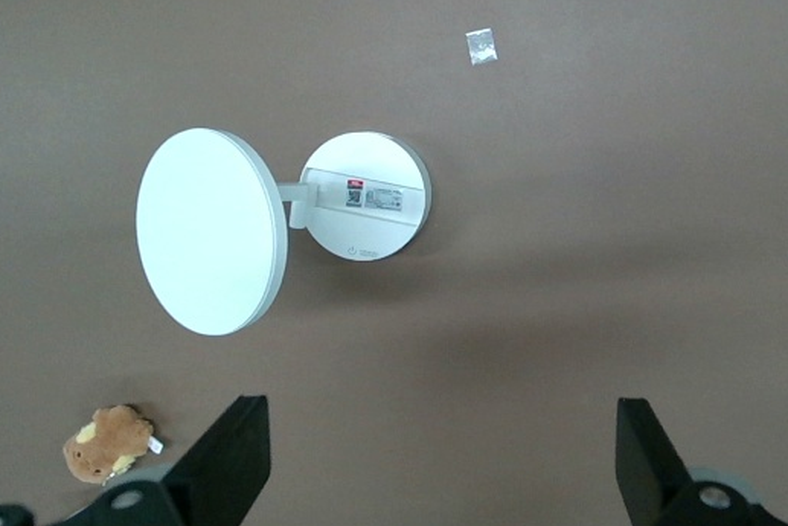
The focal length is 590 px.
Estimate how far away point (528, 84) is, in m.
0.548
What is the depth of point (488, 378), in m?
0.577
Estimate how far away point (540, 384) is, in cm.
57.4
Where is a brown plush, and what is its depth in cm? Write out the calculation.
Pixel: (107, 444)
Edges: (92, 416), (124, 469)
Span in pixels = √((124 − 92)² + (469 − 416)²) = 62 px
True span ≈ 6.2 cm
Depth = focal length × true span ÷ span in pixels = 590 × 6.2 ÷ 62 = 59.0 cm
